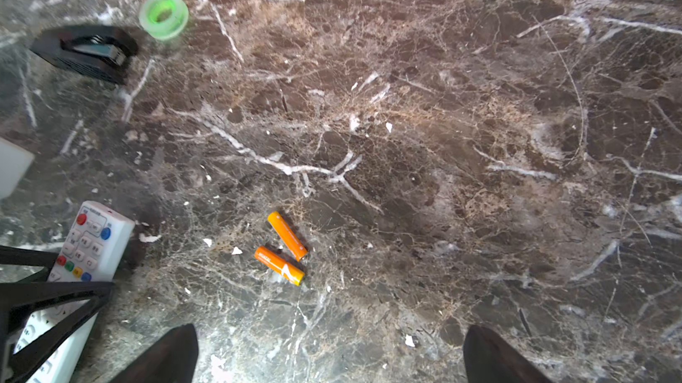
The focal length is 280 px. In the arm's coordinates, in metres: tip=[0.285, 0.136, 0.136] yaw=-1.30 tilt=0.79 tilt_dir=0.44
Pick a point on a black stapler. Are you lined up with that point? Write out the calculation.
Black stapler: pixel (90, 50)
Going straight down, the gripper lands at: (352, 308)
Offset right in the picture ≈ -0.261 m
Offset up in the picture ≈ 0.233 m
Picture right, in the arm's axes = (cos(yaw), sin(yaw)) = (cos(-1.30), sin(-1.30)) = (0.267, -0.964)
Picture up, in the arm's axes = (-sin(yaw), cos(yaw)) = (0.964, 0.267)
Move = offset right × picture right + offset up × picture up = -0.261 × (0.267, -0.964) + 0.233 × (0.964, 0.267) = (0.155, 0.314) m
Target = tip + move = (0.285, 0.136) + (0.155, 0.314) = (0.440, 0.450) m
Length of the move = √(0.155² + 0.314²) = 0.350 m
Lined up (within 0.02 m)? 0.350 ≥ 0.02, so no
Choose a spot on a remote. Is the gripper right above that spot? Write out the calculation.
Remote: pixel (93, 248)
Going straight down, the gripper lands at: (352, 308)
Offset right in the picture ≈ -0.193 m
Offset up in the picture ≈ 0.041 m
Picture right, in the arm's axes = (cos(yaw), sin(yaw)) = (cos(-1.30), sin(-1.30)) = (0.267, -0.964)
Picture up, in the arm's axes = (-sin(yaw), cos(yaw)) = (0.964, 0.267)
Move = offset right × picture right + offset up × picture up = -0.193 × (0.267, -0.964) + 0.041 × (0.964, 0.267) = (-0.012, 0.197) m
Target = tip + move = (0.285, 0.136) + (-0.012, 0.197) = (0.273, 0.333) m
Length of the move = √((-0.012)² + 0.197²) = 0.197 m
Lined up (within 0.02 m)? 0.197 ≥ 0.02, so no
